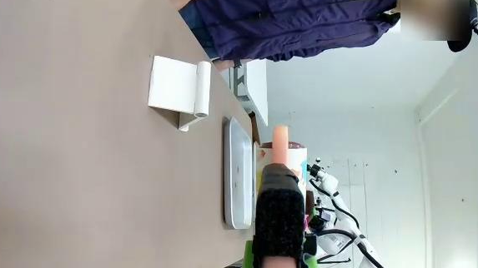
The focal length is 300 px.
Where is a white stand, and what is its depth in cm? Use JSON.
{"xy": [180, 84], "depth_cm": 52.9}
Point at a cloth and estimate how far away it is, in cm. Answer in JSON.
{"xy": [285, 7], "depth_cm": 80.3}
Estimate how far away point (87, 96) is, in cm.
34.3
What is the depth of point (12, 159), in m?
0.231
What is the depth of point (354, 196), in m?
3.642
